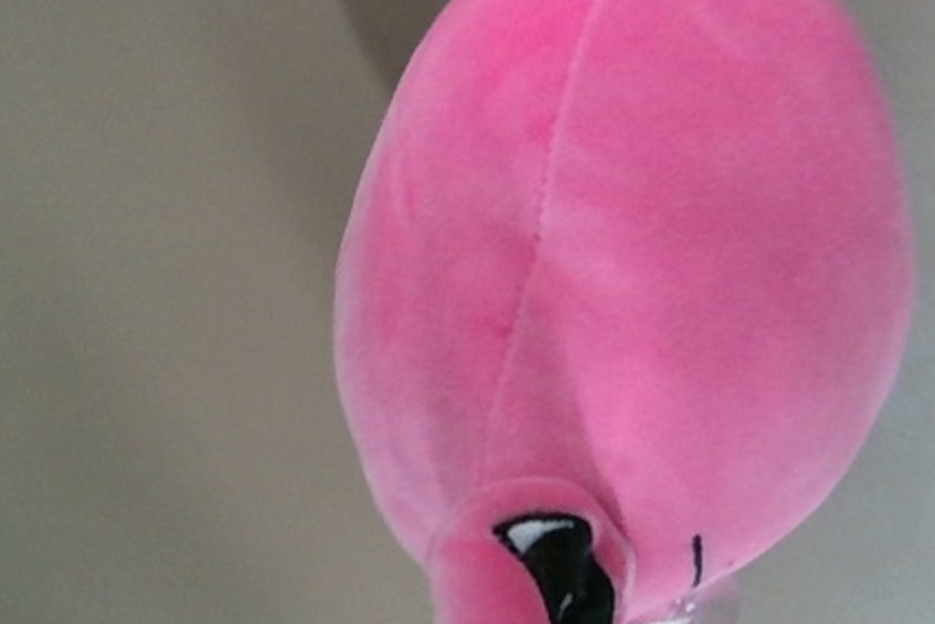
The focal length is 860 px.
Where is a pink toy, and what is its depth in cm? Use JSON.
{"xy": [634, 249], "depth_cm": 16.6}
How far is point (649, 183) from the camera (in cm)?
16.8
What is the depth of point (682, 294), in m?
0.169
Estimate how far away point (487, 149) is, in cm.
16.9
